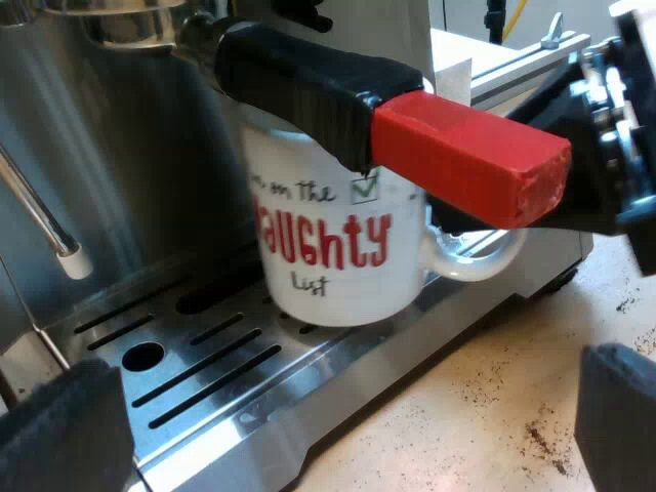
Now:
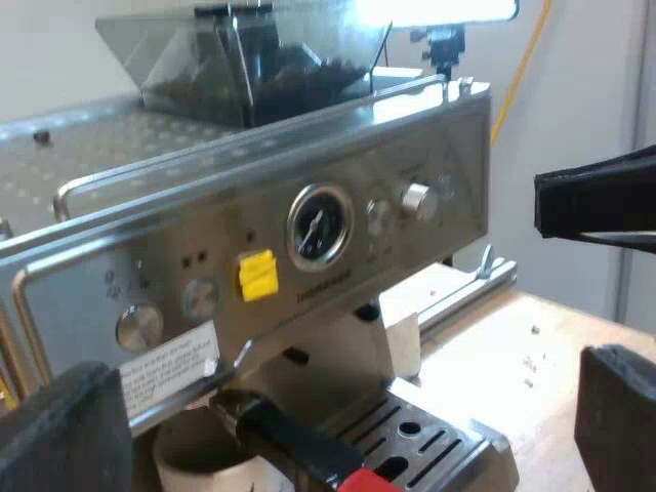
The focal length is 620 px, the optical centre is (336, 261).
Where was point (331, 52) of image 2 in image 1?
out of view
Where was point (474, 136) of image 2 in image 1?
out of view
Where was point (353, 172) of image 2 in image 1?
out of view
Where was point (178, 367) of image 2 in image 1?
out of view
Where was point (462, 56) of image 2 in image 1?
out of view
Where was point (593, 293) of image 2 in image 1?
out of view
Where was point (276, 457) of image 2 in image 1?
[274, 89]
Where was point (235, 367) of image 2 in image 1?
out of view
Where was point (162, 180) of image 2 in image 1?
out of view
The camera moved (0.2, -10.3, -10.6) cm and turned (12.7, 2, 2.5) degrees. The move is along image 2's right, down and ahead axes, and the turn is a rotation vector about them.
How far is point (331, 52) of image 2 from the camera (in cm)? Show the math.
In image 1: out of view, so can't triangulate
Estimated depth ≈ 36.9 cm
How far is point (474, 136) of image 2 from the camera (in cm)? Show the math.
In image 1: out of view, so can't triangulate
Estimated depth ≈ 39.0 cm
